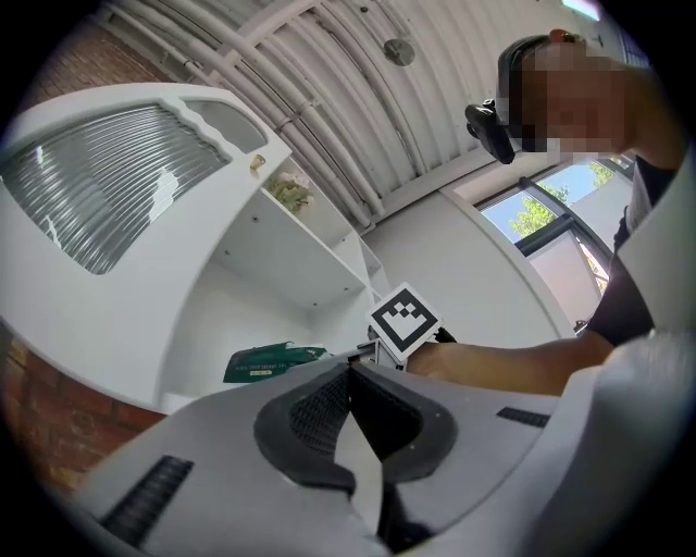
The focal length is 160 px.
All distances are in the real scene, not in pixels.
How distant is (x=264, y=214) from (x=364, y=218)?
1.242 meters

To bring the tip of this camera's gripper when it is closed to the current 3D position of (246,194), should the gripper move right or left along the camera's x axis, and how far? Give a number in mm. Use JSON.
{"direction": "left", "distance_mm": 162}

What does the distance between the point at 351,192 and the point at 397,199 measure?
0.504 meters

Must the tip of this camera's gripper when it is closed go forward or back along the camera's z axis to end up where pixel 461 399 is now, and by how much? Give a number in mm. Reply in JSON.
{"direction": "back", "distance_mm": 58}

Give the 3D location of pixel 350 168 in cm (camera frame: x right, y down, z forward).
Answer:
(1.1, -82.0, 108.6)

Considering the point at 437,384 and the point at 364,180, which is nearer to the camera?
the point at 437,384

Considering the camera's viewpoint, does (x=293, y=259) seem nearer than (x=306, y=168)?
Yes

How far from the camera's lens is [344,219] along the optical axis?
0.708m

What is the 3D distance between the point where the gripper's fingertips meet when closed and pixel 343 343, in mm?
397

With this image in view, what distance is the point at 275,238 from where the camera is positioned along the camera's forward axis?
13.86 inches

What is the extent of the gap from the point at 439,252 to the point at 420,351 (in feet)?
4.014

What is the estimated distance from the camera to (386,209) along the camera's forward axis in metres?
1.610

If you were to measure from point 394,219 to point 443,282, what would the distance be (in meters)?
0.905

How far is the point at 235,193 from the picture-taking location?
0.187 meters

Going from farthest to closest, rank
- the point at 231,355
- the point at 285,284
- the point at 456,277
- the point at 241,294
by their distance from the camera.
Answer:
the point at 456,277 > the point at 285,284 > the point at 241,294 > the point at 231,355

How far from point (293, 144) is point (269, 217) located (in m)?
1.033

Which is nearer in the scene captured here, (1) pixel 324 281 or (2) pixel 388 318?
(2) pixel 388 318

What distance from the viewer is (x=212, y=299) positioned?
32.3cm

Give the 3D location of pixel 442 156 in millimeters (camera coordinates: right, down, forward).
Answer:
(1002, -1322, 1392)

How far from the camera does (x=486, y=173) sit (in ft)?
4.013

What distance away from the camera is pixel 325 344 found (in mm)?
510

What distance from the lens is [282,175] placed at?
47.5 cm

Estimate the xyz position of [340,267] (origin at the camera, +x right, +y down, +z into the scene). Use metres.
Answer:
(-0.023, -0.031, 0.455)

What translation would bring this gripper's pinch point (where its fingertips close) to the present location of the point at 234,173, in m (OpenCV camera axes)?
(-0.185, -0.215, 0.087)

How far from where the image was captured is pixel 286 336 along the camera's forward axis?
466 mm

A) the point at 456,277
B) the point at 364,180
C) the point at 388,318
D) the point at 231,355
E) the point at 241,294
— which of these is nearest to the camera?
the point at 388,318

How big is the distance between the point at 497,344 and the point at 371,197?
4.451 feet
